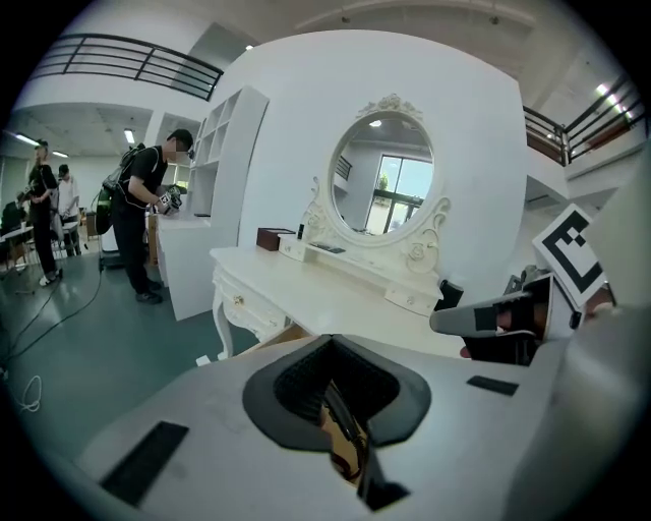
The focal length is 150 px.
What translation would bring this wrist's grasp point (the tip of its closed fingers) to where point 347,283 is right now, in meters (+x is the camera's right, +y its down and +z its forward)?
(0.063, 0.036, 0.483)

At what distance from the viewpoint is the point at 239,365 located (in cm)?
6.2

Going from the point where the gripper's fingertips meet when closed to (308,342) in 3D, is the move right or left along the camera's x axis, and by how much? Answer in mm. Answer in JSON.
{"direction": "left", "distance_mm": 21}

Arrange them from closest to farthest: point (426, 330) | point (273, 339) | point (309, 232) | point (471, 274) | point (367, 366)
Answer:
point (367, 366), point (273, 339), point (426, 330), point (471, 274), point (309, 232)

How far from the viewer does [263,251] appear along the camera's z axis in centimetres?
72.1

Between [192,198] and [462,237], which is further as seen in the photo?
[192,198]

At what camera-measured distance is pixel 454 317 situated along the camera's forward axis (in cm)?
12.7

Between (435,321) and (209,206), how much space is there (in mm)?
2043

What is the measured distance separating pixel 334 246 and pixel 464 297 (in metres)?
0.612

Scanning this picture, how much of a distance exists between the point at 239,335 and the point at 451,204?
60.72 inches

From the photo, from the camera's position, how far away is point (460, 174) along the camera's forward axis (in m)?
0.454

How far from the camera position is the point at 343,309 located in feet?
1.367

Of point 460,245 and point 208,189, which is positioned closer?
point 460,245

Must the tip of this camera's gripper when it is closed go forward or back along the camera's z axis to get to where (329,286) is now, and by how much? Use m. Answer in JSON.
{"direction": "forward", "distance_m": 0.423}

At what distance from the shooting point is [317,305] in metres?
0.411

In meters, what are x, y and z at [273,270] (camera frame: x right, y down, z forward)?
(-0.209, 0.036, 0.556)

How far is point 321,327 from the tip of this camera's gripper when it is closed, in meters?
0.245

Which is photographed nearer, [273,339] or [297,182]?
[273,339]

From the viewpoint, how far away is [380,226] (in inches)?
25.24

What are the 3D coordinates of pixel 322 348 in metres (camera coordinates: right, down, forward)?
(-0.004, 0.057, 0.091)

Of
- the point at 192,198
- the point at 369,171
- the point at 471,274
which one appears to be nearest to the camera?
the point at 471,274

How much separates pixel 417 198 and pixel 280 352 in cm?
67.5

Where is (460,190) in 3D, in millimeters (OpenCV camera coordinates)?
(516, -275, 467)

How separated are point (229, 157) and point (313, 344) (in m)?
1.367

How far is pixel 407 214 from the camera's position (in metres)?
0.573

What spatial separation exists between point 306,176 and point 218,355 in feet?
4.081

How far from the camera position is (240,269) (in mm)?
499
